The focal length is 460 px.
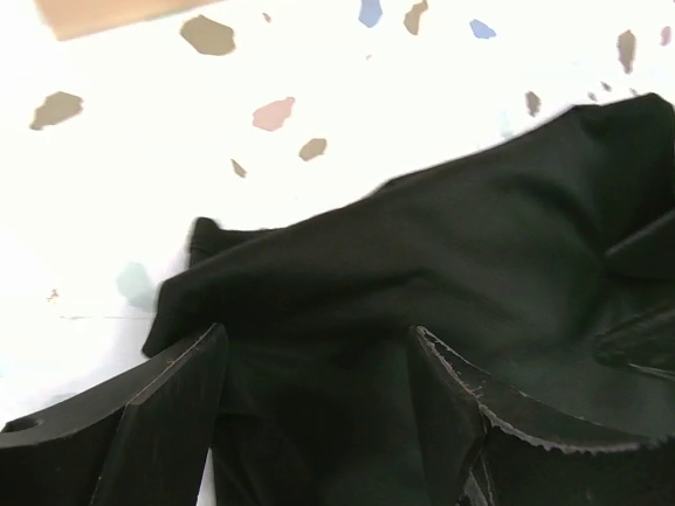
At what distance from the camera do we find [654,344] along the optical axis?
15.6 cm

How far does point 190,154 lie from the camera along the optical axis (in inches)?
6.77

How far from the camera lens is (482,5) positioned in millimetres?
217

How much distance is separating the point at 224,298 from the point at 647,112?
0.702 ft

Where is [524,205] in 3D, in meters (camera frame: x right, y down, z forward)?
(0.080, -0.020, 0.193)

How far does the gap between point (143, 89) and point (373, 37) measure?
0.098m

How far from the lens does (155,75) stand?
170 mm

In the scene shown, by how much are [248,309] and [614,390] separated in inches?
6.64

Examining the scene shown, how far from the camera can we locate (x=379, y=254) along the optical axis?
166 millimetres

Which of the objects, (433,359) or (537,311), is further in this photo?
(537,311)

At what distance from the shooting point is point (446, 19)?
0.690 feet

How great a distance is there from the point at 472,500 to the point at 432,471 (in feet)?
0.108

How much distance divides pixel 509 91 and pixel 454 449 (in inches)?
7.18

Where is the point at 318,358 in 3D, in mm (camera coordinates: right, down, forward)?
(-7, 39, 168)

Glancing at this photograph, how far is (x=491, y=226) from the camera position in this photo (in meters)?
0.186

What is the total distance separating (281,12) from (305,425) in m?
0.163

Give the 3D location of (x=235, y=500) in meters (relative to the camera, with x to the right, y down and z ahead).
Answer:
(-0.036, 0.087, 0.157)

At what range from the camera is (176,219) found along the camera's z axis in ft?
0.553

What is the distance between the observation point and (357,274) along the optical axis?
0.164 m

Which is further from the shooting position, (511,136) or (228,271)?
(511,136)

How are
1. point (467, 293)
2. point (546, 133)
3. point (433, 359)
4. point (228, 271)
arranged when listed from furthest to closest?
1. point (546, 133)
2. point (467, 293)
3. point (228, 271)
4. point (433, 359)

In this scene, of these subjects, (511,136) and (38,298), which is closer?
(38,298)

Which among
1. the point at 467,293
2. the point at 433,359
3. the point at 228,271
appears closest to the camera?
the point at 433,359
